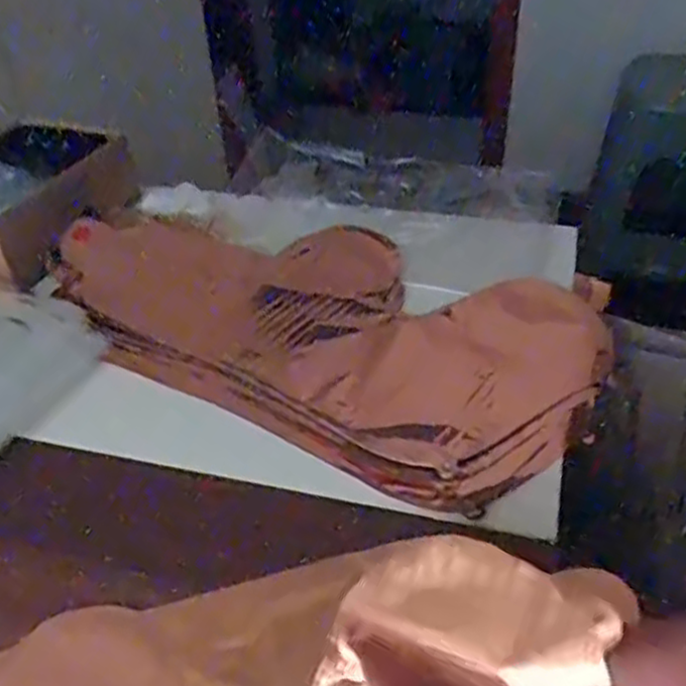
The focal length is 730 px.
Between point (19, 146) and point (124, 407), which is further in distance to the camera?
point (19, 146)

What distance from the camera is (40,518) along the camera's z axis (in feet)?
1.43

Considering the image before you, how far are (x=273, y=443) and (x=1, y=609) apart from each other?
17.8 centimetres

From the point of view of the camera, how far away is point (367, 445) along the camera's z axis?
1.547ft

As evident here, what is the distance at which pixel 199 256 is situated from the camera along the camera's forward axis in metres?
0.63

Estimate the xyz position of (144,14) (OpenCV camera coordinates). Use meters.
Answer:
(-0.182, -0.302, 0.672)

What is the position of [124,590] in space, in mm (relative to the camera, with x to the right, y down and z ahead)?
(-118, 134, 395)

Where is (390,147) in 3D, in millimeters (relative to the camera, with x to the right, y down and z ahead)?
(44, -178, 667)

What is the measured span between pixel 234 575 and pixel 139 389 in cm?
16.8

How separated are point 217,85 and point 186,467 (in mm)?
397

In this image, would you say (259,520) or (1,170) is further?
(1,170)

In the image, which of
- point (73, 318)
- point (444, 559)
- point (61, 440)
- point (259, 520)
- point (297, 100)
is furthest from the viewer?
point (297, 100)

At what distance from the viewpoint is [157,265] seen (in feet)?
2.07

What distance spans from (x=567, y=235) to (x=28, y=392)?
1.555 ft

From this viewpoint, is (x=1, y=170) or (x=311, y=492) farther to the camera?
(x=1, y=170)

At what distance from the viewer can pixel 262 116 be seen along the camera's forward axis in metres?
0.70

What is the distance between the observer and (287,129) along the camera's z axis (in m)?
0.70

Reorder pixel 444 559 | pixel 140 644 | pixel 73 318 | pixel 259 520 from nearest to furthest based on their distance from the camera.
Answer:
pixel 444 559
pixel 140 644
pixel 259 520
pixel 73 318

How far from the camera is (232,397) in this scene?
1.658 feet

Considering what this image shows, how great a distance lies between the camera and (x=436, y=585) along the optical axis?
0.966ft

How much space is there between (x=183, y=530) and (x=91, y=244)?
1.020ft

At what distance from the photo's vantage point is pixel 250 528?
16.69 inches

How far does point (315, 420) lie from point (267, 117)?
13.70 inches
